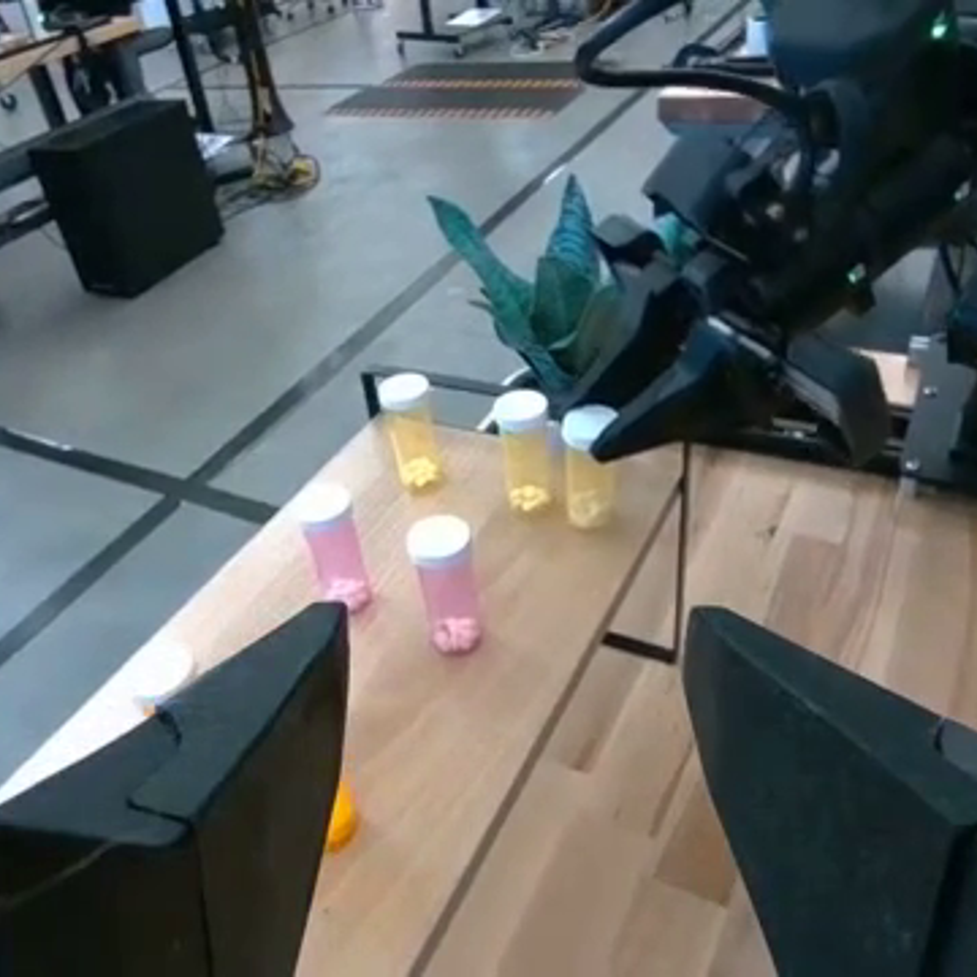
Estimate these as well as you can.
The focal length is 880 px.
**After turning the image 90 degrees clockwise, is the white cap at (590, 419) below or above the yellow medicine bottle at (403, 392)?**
below

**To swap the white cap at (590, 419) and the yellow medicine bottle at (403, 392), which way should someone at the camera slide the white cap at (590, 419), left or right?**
left

